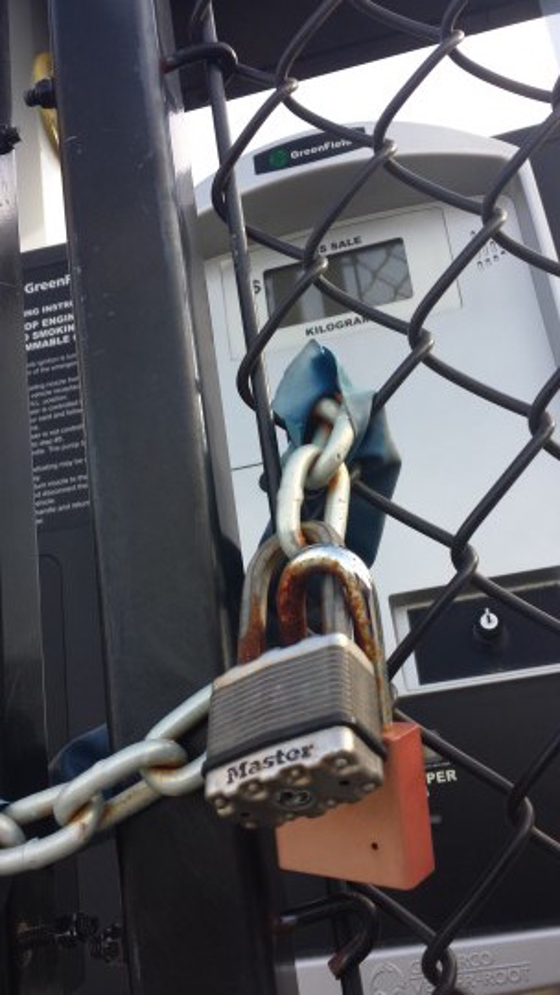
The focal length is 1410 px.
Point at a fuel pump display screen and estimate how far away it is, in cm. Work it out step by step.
Position in the image: (347, 275)
Opposite edges: (268, 301), (408, 266)
Apparent size = √((408 − 268)² + (301 − 266)²) = 144 px
True size ≈ 12.8 cm
Distance = focal length × true size / apparent size = 1410 × 12.8 / 144 = 125.3 cm
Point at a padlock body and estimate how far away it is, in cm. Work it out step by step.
Position in the image: (293, 734)
Opposite edges: (221, 815), (363, 655)
Apparent size = √((363 − 221)² + (815 − 655)²) = 214 px
True size ≈ 5.1 cm
Distance = focal length × true size / apparent size = 1410 × 5.1 / 214 = 33.6 cm
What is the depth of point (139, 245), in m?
0.451
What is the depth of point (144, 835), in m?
0.400
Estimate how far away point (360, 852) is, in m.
0.360
